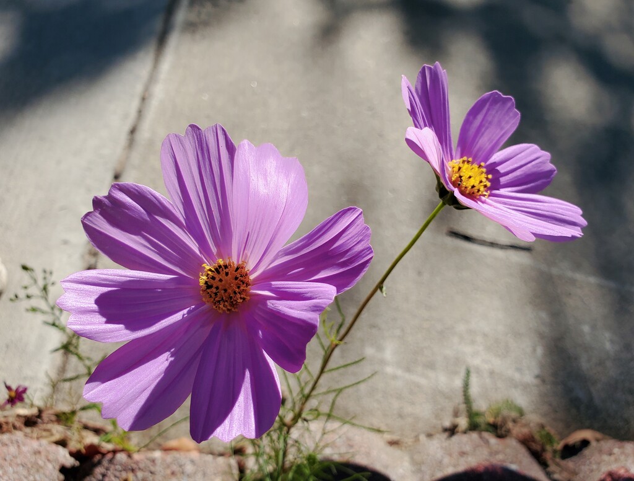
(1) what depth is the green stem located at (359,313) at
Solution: Approximately 207 millimeters.
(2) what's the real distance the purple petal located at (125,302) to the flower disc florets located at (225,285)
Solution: Approximately 25 millimeters.
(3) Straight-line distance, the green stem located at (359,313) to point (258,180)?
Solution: Approximately 42 millimeters.
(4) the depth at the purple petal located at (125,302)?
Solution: Approximately 192 millimeters.
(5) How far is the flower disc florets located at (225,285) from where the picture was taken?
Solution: Approximately 203 millimeters.
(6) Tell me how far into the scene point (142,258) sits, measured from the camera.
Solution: Approximately 199 millimeters.
